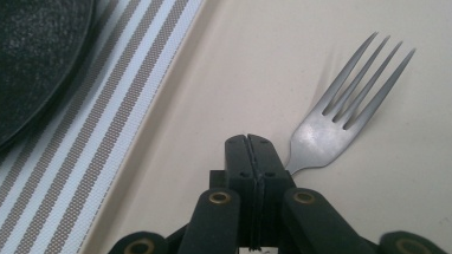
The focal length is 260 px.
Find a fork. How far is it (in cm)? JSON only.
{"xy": [325, 132], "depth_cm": 12.4}
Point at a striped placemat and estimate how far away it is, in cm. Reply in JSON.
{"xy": [38, 186], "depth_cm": 17.1}
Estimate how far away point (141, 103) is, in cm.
16.7
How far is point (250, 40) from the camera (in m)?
0.155
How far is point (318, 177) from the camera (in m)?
0.118
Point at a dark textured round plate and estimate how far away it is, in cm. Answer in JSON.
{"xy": [27, 33], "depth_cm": 22.3}
